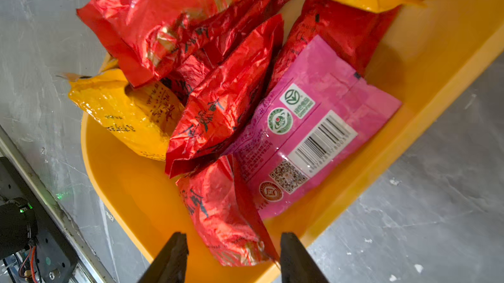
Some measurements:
how much the gripper must go left-right, up-down and front-back for touching the red sachet located at <215, 195>? Answer in mm. Reply in plain English. -> Roughly 7 millimetres left, 6 millimetres up and 21 millimetres forward.
How far do I shift left or right to line up with the red tea bag located at <158, 10>? Answer in mm. Reply in plain English. -> From here, 37 millimetres left.
Where do I need to move, side to side and up and down, to be pointing at the pink sachet located at <322, 111>? Answer in mm. Reply in plain English. -> About 48 millimetres right and 42 millimetres up.
Does the TCP fall short of the red tea bag located at <158, 10> after 120 millimetres along its heading? -> No.
Would the jaws have to travel up or down in the wrist-cam image to be aimed directly at the red tea bag located at <158, 10>? Reply in plain English. -> Up, toward the red tea bag located at <158, 10>.
